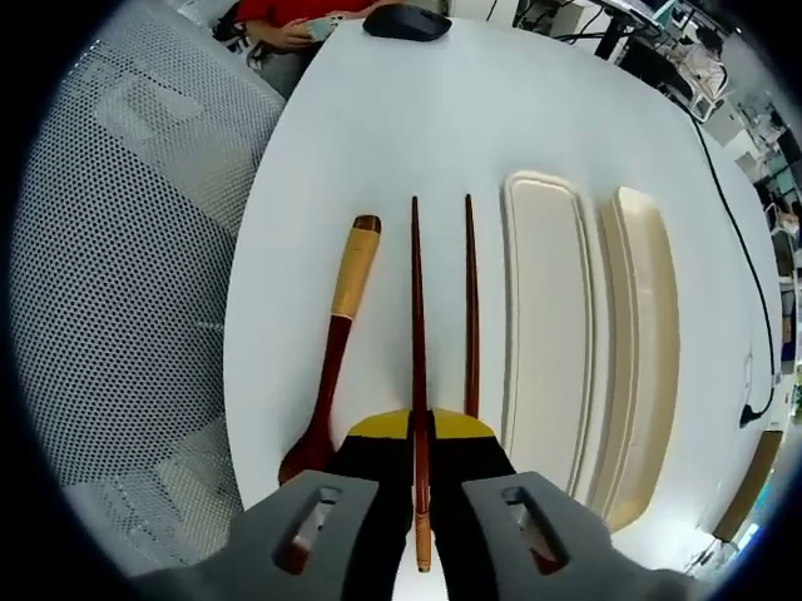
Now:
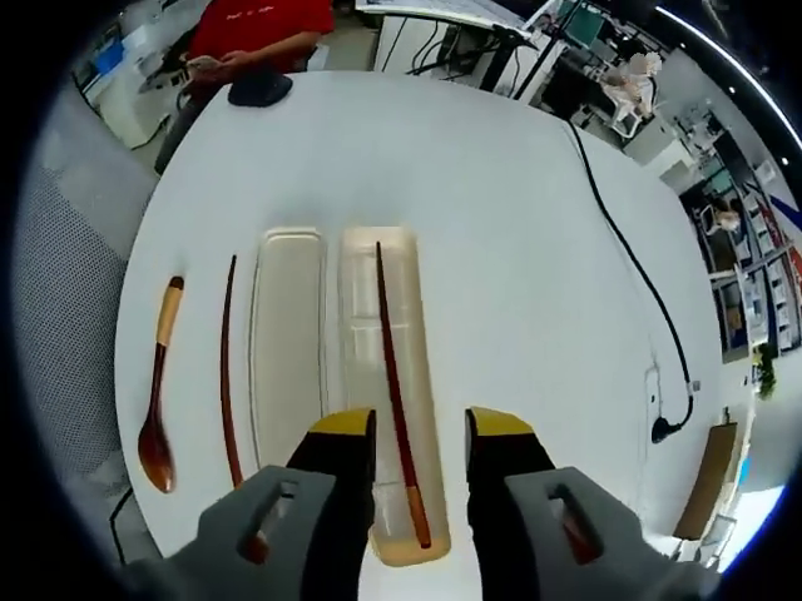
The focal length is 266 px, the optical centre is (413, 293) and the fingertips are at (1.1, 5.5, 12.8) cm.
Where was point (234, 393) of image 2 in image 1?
[485, 367]
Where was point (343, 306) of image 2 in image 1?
[612, 268]
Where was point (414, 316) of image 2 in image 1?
[658, 284]
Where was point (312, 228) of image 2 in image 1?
[562, 180]
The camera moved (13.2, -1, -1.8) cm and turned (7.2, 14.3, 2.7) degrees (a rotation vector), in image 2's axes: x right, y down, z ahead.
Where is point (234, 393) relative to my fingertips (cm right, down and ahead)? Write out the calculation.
Match in image 1: (485, 367)
Lens distortion: too large to triangulate
Depth by eye ≈ 14.2 cm
Right of the camera ≈ -12.3 cm
Down from the camera ≈ 6.9 cm
Offset = (right, down, depth) - fingertips = (-12.3, 6.9, 14.2) - (1.1, 5.5, 12.8) = (-13.4, 1.4, 1.4) cm
Between the fingers? no
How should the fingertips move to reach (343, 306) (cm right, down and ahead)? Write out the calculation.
Match in image 1: (612, 268)
Lens distortion: too large to triangulate
Depth by eye ≈ 17.8 cm
Right of the camera = (x - centre x) · depth / focal length = (343 - 413) · 17.8 / 266 = -4.7 cm
Down from the camera = (y - centre y) · depth / focal length = (306 - 293) · 17.8 / 266 = 0.9 cm
Offset = (right, down, depth) - fingertips = (-4.7, 0.9, 17.8) - (1.1, 5.5, 12.8) = (-5.8, -4.6, 5.0) cm
Between the fingers? no
